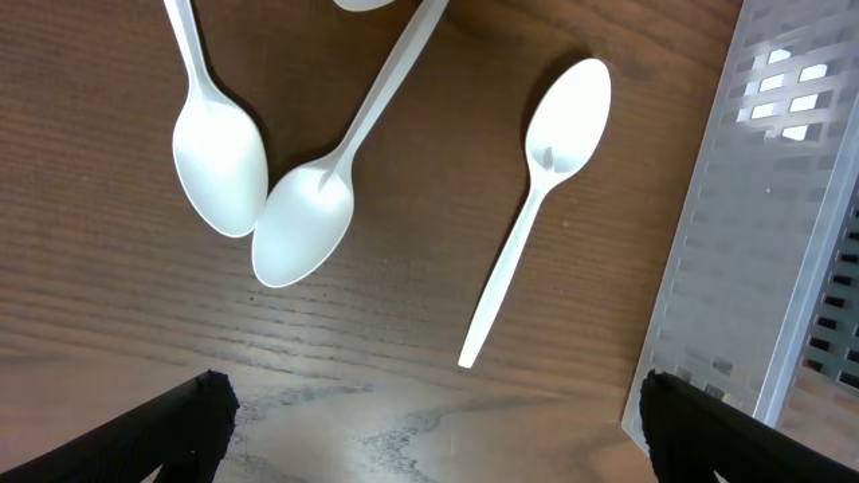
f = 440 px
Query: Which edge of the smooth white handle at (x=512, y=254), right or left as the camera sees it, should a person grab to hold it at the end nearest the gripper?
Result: left
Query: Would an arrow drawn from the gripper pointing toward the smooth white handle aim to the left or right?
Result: right
